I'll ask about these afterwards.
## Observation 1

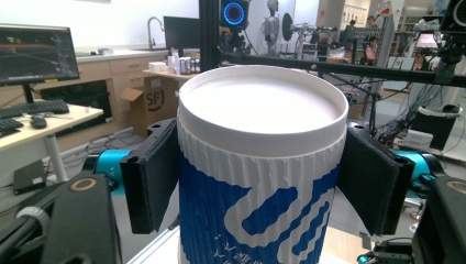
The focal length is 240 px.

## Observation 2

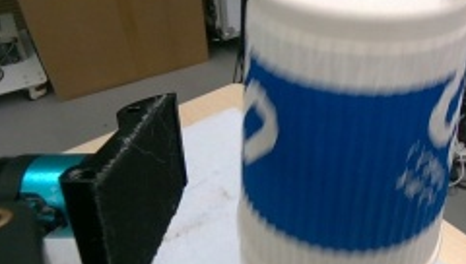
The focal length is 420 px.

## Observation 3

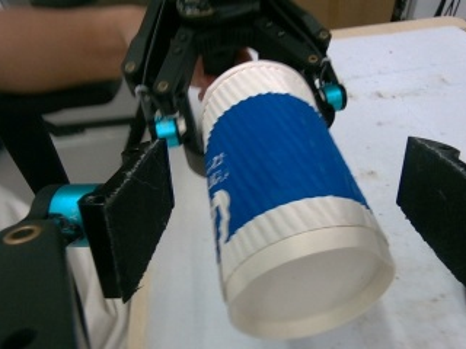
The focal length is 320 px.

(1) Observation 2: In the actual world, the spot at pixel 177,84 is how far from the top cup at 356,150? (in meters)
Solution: 2.03 m or so.
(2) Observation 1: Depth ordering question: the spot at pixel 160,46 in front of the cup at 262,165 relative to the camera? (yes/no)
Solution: no
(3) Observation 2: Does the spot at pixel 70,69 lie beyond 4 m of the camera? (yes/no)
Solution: no
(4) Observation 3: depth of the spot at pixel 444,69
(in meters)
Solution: It's about 0.42 m away.
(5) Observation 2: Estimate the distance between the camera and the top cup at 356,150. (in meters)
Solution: Estimated at 0.10 m.
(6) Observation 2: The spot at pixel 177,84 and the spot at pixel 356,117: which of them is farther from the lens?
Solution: Probably the spot at pixel 177,84.
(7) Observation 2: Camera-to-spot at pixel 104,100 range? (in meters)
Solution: Maybe 2.03 m.
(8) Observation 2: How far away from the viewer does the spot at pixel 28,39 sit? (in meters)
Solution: Around 2.29 m.
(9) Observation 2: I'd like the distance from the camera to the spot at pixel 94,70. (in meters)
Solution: About 2.04 m from the camera.
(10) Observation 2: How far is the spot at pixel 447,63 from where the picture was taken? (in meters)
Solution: The camera is 0.09 m from the spot at pixel 447,63.
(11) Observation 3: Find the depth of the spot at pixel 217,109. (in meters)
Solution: It's roughly 0.14 m from the lens.
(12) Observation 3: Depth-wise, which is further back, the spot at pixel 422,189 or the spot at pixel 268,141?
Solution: That would be the spot at pixel 268,141.
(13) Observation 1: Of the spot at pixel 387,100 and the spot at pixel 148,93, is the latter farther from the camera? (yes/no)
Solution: no
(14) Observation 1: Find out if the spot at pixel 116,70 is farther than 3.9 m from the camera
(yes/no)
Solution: no
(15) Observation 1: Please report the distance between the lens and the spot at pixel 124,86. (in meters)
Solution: Maybe 2.65 m.
